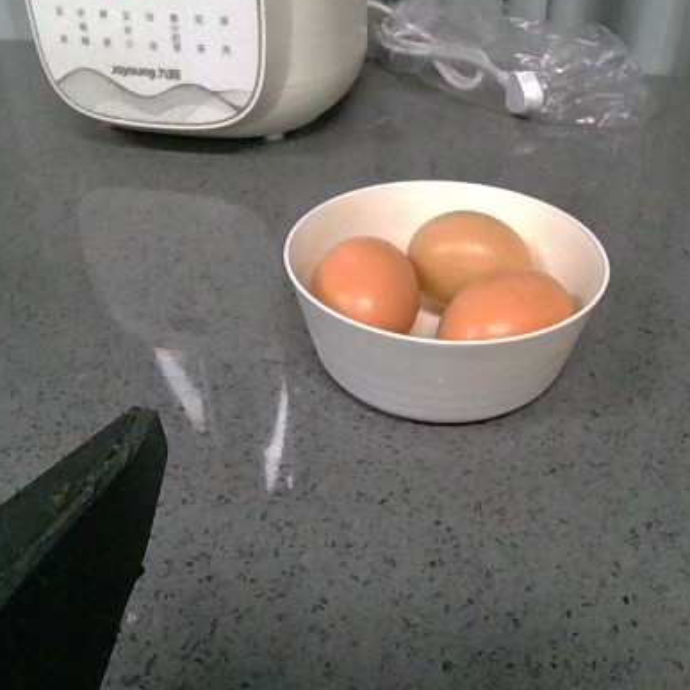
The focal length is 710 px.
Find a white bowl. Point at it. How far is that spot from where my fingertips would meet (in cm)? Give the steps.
Where the fingertips would meet: at (439, 430), depth ≈ 10.0 cm
White bowl: at (414, 377), depth ≈ 22.8 cm
Ahead = object depth − fingertip depth = 22.8 − 10.0 = 12.8 cm
Right of the fingertips ≈ 0.2 cm
Down from the fingertips ≈ 1.2 cm
Straight-line distance = √(ahead² + right² + down²) = √(12.8² + 0.2² + 1.2²) = 12.9 cm
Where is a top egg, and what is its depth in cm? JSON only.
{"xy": [459, 248], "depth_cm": 27.9}
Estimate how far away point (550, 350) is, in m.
0.233
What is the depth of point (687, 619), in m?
0.188
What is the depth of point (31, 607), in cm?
6.9
